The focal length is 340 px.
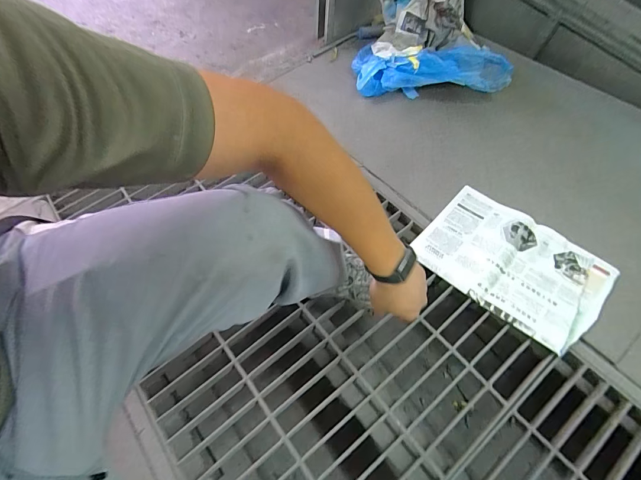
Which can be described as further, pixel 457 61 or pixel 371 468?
pixel 457 61

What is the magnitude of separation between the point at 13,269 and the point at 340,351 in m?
0.524

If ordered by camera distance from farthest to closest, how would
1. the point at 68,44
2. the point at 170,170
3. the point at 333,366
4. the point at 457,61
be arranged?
1. the point at 457,61
2. the point at 333,366
3. the point at 170,170
4. the point at 68,44

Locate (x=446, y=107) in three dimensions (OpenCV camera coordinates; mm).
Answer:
(392, -412, 1051)

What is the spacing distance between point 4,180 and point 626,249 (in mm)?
1031

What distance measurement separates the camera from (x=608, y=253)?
2.479 ft

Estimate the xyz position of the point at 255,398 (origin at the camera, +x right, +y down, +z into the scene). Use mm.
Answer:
(-124, 304, 647)

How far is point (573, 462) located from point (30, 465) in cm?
76.3

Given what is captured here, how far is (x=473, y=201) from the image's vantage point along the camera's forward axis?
85.7 centimetres

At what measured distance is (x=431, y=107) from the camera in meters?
1.051

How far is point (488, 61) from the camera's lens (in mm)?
998

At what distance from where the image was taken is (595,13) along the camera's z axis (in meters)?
0.993

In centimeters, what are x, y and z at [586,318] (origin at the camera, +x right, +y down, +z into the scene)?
(53.4, 15.7, 67.9)

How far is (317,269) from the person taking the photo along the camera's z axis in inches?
17.08

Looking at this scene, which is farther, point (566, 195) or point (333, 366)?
point (566, 195)

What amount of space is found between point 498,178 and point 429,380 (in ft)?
1.832

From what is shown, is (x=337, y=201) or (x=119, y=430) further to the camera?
(x=119, y=430)

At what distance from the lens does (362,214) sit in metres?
0.352

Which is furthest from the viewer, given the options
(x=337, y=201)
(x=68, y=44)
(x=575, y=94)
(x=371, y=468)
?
(x=575, y=94)

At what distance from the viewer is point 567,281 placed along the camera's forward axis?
28.72 inches

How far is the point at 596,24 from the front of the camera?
1017 mm

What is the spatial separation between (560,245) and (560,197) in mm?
146

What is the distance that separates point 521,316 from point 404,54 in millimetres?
811
